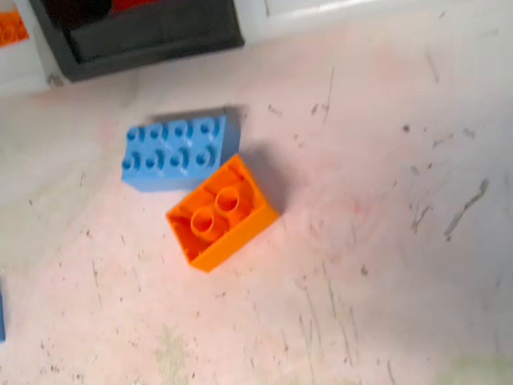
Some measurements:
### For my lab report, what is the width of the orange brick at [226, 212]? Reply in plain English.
It's about 4.9 centimeters across.

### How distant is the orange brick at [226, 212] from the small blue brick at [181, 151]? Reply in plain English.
About 4.3 centimeters, straight-line.

